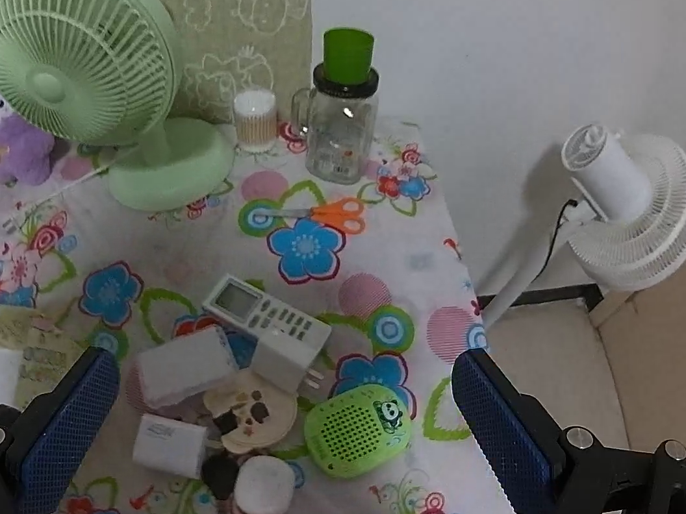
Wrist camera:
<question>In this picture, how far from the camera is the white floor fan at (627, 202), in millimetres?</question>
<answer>449 millimetres.</answer>
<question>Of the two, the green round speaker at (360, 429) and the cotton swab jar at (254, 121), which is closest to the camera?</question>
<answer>I'd say the green round speaker.</answer>
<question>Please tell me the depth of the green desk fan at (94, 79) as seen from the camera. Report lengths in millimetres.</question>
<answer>Roughly 279 millimetres from the viewpoint.</answer>
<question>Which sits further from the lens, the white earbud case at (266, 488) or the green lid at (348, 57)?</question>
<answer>The green lid, by depth.</answer>
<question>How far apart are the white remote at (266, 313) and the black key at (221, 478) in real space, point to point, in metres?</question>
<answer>Approximately 0.158 metres.</answer>
